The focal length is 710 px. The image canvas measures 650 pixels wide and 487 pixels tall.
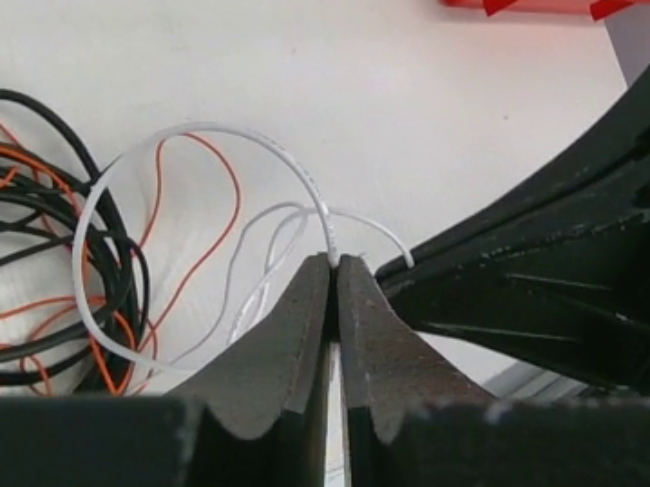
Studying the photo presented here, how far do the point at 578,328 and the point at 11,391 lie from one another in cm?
24.6

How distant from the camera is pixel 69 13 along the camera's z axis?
379 mm

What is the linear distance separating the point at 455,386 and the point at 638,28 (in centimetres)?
78.6

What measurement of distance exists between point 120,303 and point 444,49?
35.3 centimetres

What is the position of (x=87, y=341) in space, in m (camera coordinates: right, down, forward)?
(-0.114, 0.047, 0.349)

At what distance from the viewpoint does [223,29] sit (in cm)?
43.7

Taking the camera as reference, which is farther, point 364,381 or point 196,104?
point 196,104

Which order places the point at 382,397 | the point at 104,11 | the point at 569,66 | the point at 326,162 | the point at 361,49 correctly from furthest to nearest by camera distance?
the point at 569,66 > the point at 361,49 > the point at 326,162 > the point at 104,11 > the point at 382,397

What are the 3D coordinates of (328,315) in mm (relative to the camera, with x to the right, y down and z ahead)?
(1, 12, 116)

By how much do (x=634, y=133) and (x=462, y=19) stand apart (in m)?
0.42

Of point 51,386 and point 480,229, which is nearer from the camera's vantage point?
point 480,229

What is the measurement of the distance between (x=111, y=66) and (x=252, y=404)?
35.1cm

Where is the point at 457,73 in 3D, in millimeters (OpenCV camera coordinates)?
(107, -137, 562)

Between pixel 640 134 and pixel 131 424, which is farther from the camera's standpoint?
pixel 640 134

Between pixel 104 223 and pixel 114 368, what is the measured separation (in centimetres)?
7.0

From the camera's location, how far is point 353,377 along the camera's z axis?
8.6 centimetres

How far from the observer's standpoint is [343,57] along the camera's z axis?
492 mm

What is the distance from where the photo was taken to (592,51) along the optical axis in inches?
27.38

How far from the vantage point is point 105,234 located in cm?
33.5

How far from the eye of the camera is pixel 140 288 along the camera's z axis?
1.218 ft

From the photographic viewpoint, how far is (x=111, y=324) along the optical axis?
0.33 metres

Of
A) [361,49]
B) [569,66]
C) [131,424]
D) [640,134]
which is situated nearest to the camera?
[131,424]

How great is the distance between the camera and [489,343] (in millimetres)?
211
